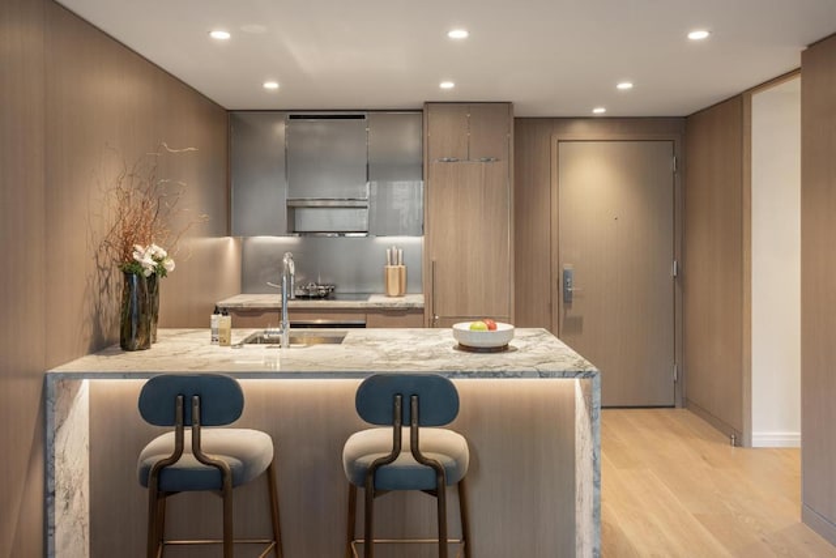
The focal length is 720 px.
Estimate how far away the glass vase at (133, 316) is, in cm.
323.4
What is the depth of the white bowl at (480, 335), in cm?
310.9
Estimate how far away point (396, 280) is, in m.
5.676
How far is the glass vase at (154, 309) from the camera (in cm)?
333.6
